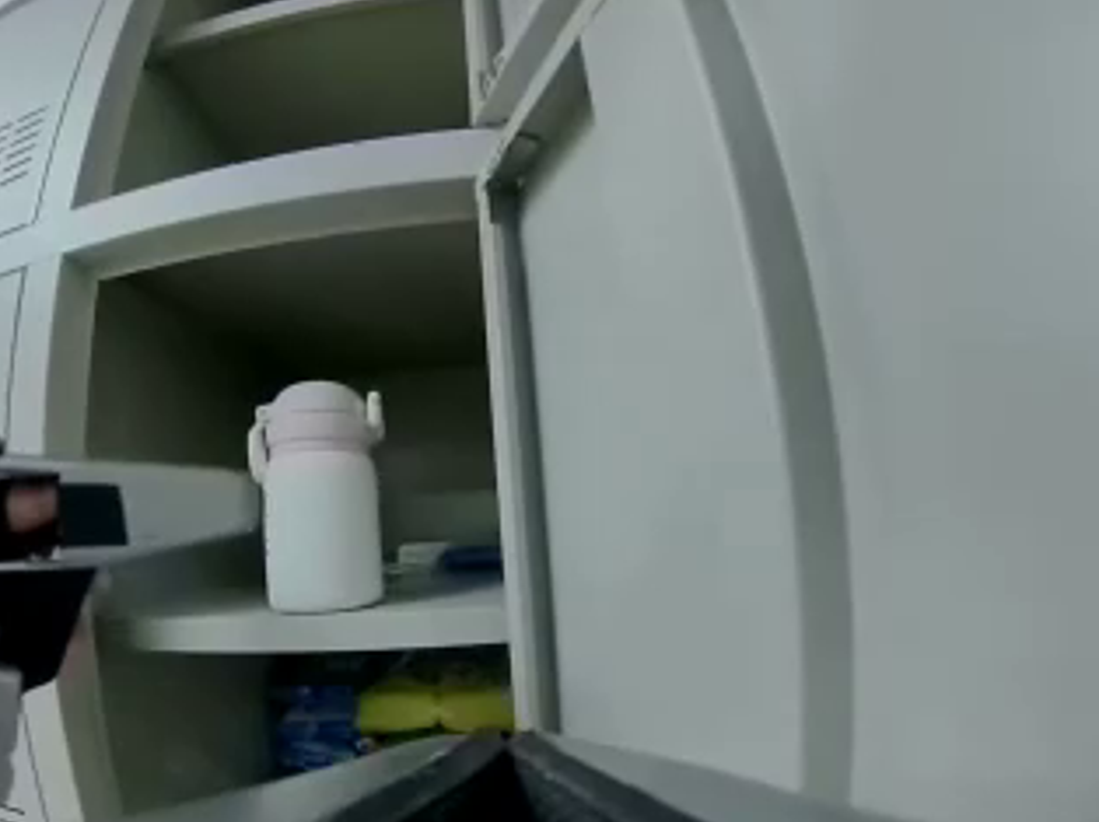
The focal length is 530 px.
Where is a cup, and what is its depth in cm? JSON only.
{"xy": [316, 498], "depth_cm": 28.6}
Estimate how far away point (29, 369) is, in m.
0.229
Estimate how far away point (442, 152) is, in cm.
23.5
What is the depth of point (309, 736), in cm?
49.7
